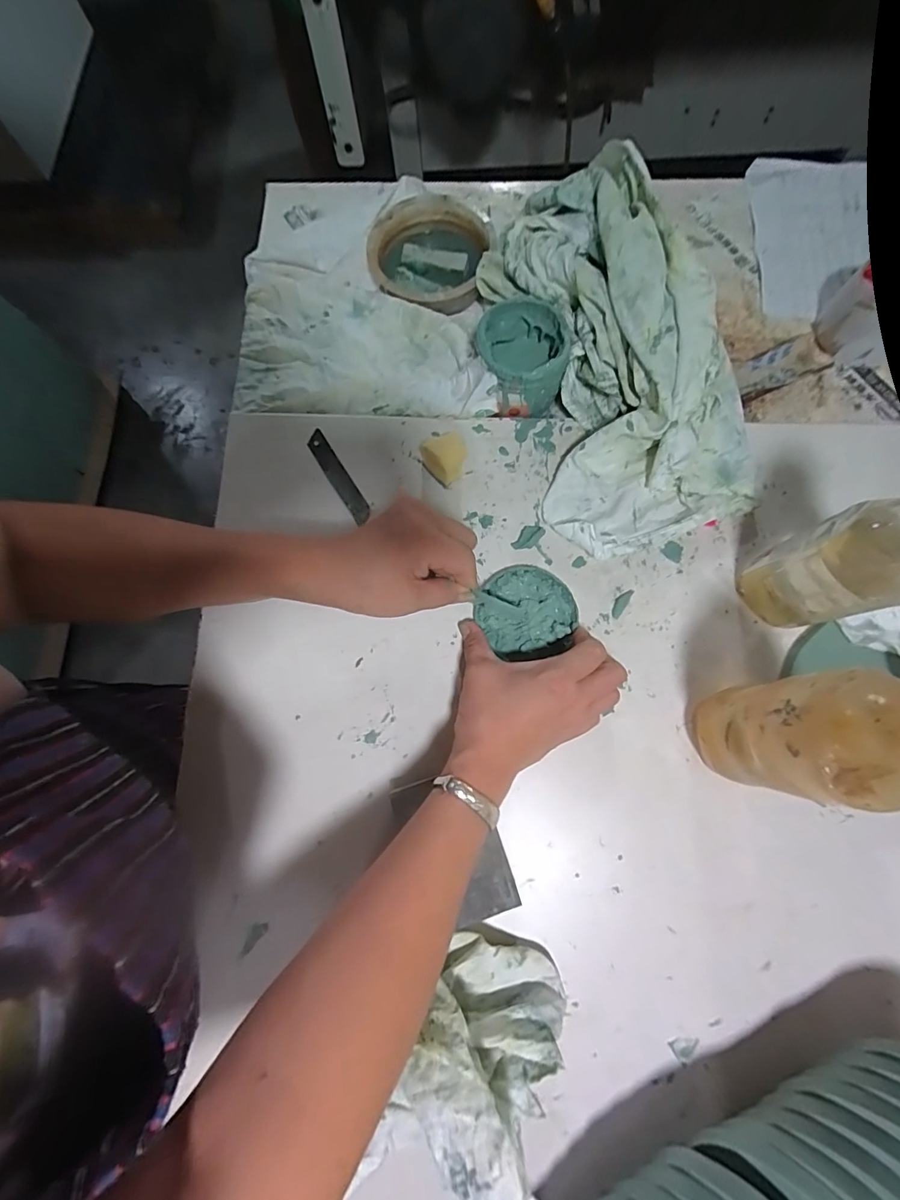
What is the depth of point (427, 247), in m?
0.455
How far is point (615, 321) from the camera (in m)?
0.359
